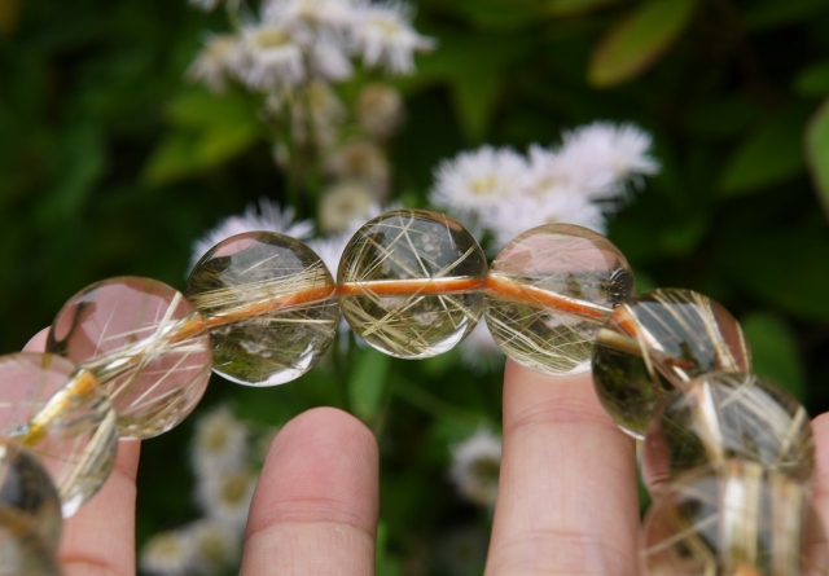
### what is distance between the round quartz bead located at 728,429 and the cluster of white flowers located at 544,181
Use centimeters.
roughly 6.3cm

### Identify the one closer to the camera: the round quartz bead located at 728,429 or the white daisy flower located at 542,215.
the round quartz bead

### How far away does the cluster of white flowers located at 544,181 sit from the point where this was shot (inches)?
roughly 7.7in

